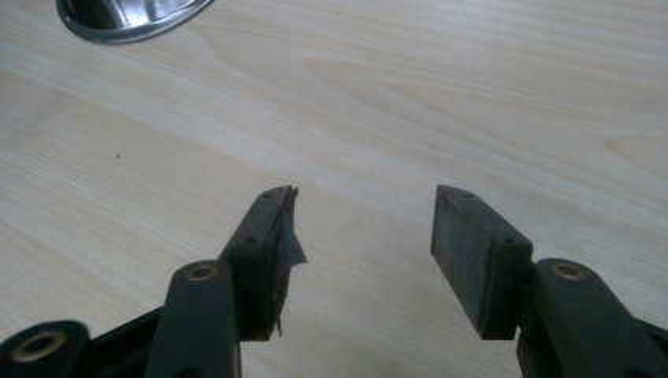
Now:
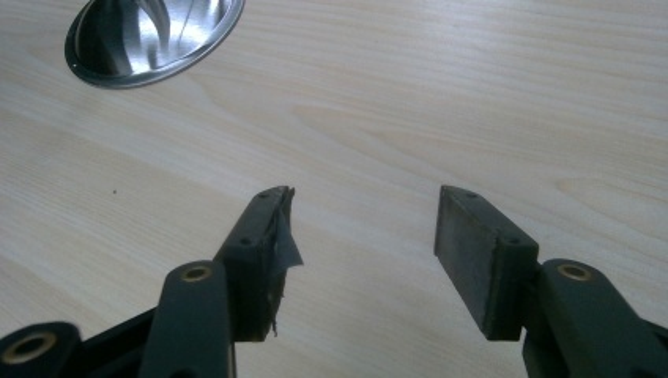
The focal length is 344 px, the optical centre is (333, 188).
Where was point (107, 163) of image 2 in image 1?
[109, 125]
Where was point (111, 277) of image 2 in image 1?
[119, 246]
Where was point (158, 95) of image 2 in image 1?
[158, 50]
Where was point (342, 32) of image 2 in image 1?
out of view
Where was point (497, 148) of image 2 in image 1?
[537, 103]
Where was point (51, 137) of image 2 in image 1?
[48, 99]
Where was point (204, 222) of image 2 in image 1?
[213, 188]
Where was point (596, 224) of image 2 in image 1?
[652, 188]
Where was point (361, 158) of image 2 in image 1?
[383, 116]
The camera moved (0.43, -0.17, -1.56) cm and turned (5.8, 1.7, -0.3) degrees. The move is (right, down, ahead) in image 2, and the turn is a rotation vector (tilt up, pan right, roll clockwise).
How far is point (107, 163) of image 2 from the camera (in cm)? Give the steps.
In image 1: (109, 125)
Lens distortion: small
Corrected for the turn = (109, 125) rotated by (-5.8, -1.7, 0.3) degrees = (98, 158)
Shift in x = 98 - 107 = -9 px, too small to triangulate
Depth ≈ 22.0 cm
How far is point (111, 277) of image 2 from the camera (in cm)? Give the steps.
In image 1: (119, 246)
Lens distortion: small
Corrected for the turn = (119, 246) rotated by (-5.8, -1.7, 0.3) degrees = (99, 283)
Shift in x = 99 - 111 = -12 px
Pixels from centre = 99 - 333 = -234 px
Depth = (focal length · move right - pixels from centre · move ahead) / shift = (344 · 0.43 - (-234) · (-1.56)) / (-12) = (147.92 - 365.04) / (-12) = -217.12 / (-12) = 18.1 cm
